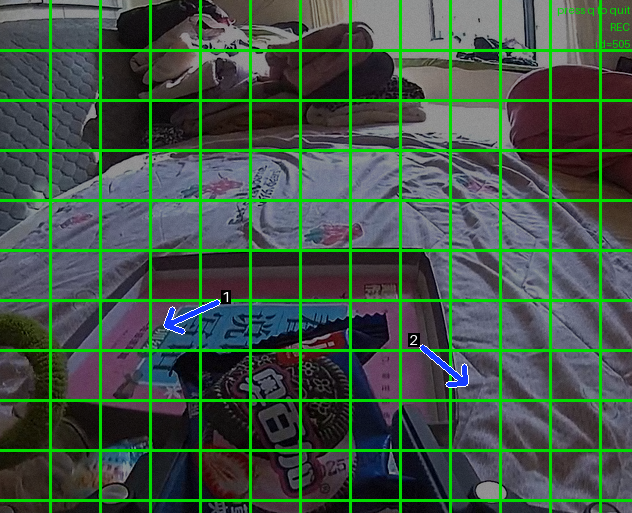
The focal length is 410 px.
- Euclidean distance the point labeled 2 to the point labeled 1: 265 mm
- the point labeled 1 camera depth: 355 mm
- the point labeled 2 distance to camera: 256 mm
